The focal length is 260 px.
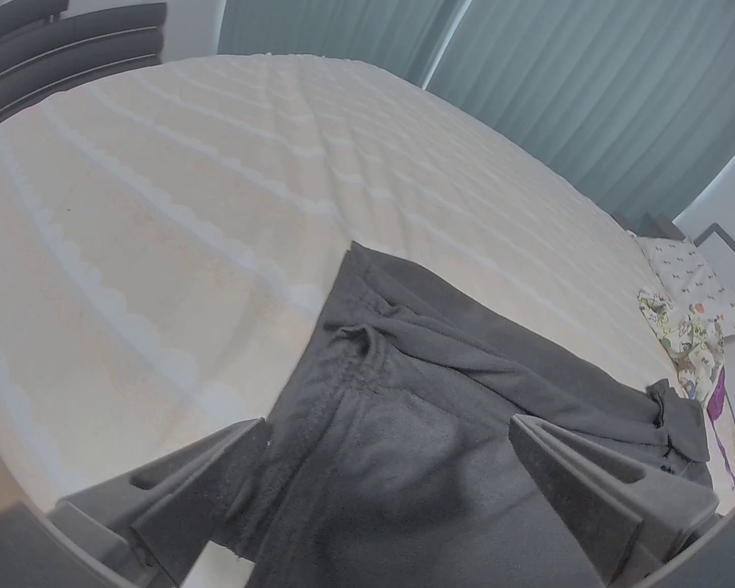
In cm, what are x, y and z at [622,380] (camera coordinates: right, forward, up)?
(31.7, 23.4, -11.0)

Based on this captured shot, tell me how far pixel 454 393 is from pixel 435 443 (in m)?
0.03

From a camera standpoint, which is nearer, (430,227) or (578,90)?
(430,227)

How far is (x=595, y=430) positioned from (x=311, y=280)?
26.2 cm

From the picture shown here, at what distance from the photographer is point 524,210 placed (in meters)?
0.42

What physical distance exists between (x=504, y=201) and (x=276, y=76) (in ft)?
1.66

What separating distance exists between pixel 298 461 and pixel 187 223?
0.543 feet

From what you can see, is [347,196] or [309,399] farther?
[347,196]

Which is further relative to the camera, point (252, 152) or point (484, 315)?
point (252, 152)

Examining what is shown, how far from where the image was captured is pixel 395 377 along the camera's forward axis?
13.8 centimetres

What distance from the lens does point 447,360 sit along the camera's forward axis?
0.495ft

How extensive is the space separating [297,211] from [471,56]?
156.1 cm

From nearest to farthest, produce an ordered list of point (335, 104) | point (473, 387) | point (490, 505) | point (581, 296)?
point (490, 505) → point (473, 387) → point (581, 296) → point (335, 104)

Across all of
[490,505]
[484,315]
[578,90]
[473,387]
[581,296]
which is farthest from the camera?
[578,90]

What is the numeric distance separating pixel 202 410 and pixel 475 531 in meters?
0.14

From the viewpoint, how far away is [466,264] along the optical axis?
0.802 ft

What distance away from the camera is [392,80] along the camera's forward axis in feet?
2.72

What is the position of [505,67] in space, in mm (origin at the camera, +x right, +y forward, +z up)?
(701, 1003, 1193)

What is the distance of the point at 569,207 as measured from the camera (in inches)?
24.74

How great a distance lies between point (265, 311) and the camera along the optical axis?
14.6cm

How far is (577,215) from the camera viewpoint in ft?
2.06

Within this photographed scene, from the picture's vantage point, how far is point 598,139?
1023 mm

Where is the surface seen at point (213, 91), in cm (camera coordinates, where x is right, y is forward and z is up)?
(-24.2, 31.3, 30.9)
